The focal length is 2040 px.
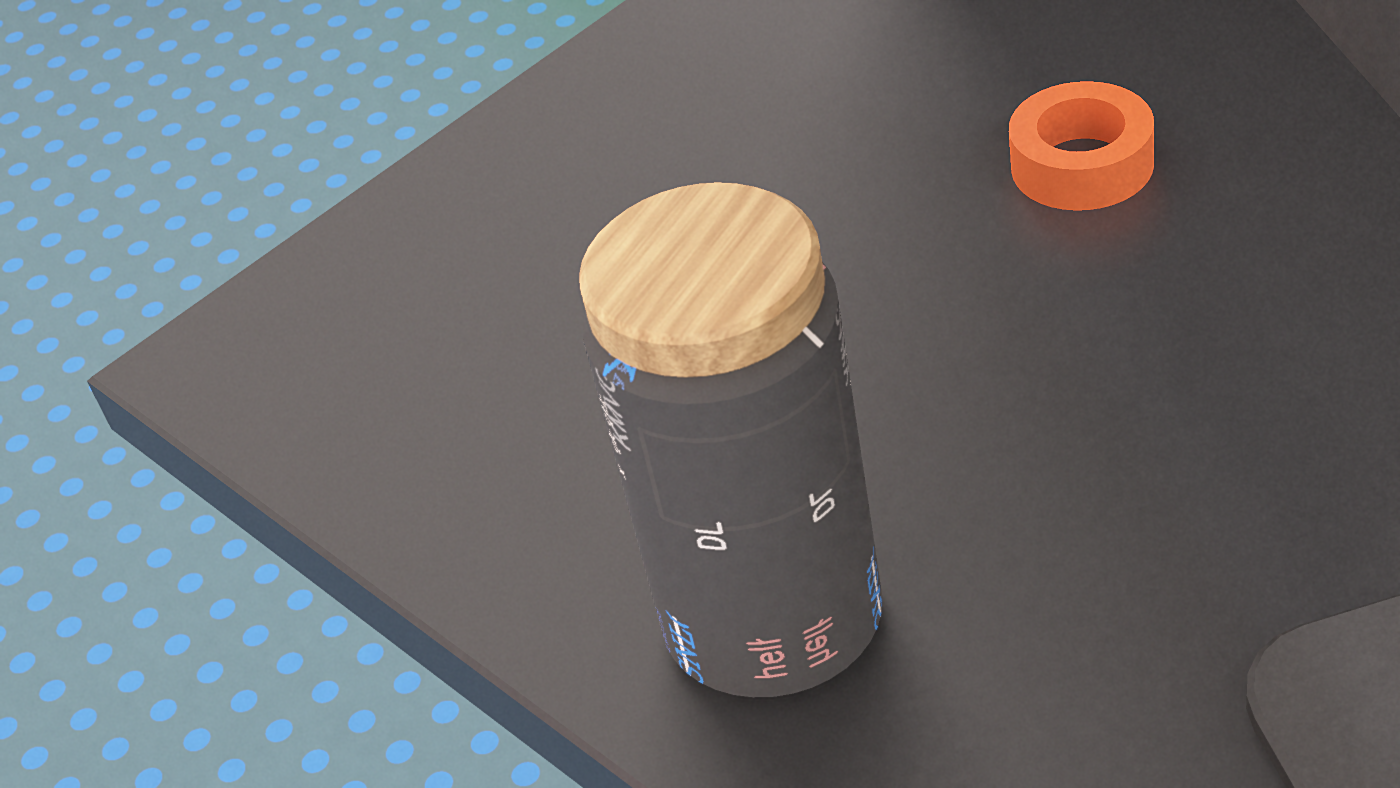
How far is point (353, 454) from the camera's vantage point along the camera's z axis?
0.712 metres

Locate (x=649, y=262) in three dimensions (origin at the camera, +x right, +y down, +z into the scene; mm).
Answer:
(-13, -34, 528)

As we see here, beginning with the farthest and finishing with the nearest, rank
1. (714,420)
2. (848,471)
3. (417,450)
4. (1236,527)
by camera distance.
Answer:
(417,450) → (1236,527) → (848,471) → (714,420)

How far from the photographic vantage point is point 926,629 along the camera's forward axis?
61.8 centimetres

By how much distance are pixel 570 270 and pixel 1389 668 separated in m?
0.333

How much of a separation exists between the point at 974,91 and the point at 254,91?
6.265 ft

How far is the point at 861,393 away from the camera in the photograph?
0.694 meters

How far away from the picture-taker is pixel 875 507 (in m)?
0.656

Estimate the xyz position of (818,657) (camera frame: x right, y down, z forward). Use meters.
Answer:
(0.034, 0.077, 0.594)

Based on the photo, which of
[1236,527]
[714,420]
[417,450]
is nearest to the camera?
[714,420]

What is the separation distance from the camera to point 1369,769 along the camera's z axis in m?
0.548

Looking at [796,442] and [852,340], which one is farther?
[852,340]

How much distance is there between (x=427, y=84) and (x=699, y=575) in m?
2.031

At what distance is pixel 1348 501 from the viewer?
24.69 inches

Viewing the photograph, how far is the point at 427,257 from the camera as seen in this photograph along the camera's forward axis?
0.784m

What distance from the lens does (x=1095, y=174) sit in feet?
2.400

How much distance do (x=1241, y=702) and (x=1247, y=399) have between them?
12.2cm

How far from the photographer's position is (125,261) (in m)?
2.362

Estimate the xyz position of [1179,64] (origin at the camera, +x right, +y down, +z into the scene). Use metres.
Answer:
(0.187, -0.128, 0.796)

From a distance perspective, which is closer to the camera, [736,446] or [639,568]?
[736,446]

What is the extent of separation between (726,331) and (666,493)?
0.199ft

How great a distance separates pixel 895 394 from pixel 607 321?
0.648ft

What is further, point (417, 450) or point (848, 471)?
point (417, 450)
